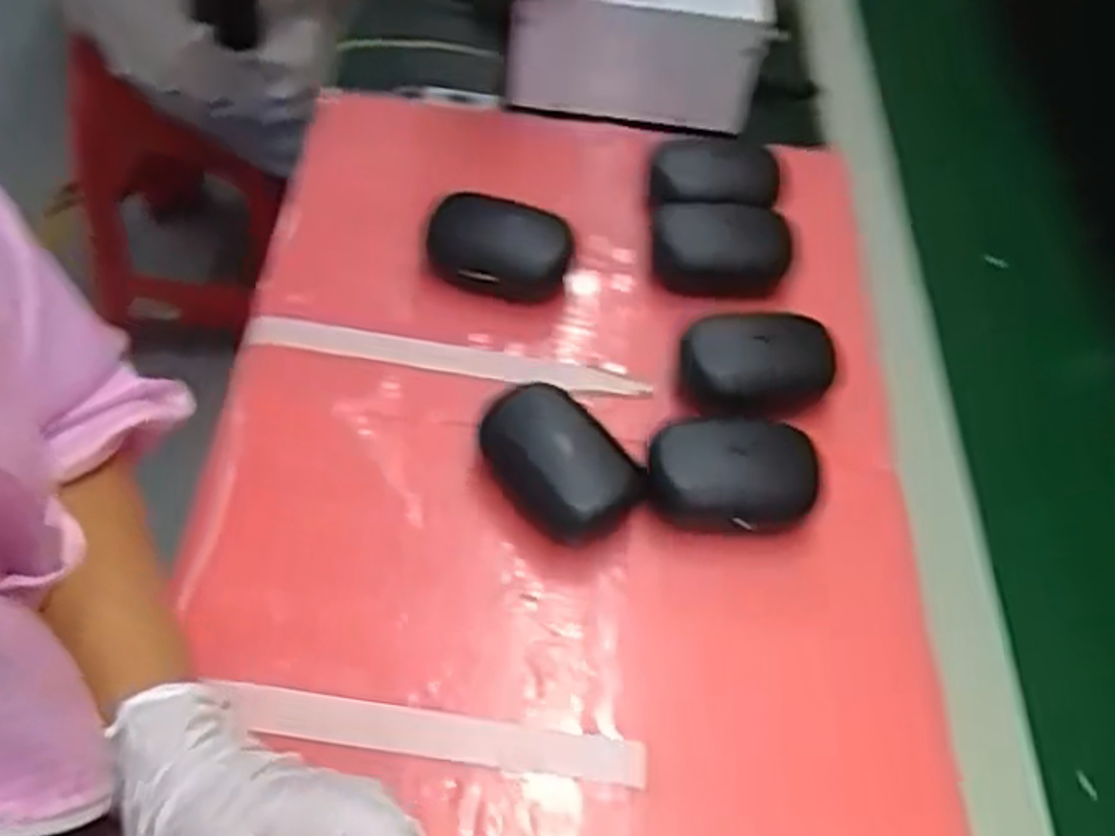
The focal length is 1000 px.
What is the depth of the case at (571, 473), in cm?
48.1
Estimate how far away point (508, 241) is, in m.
0.558
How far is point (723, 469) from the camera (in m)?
0.468
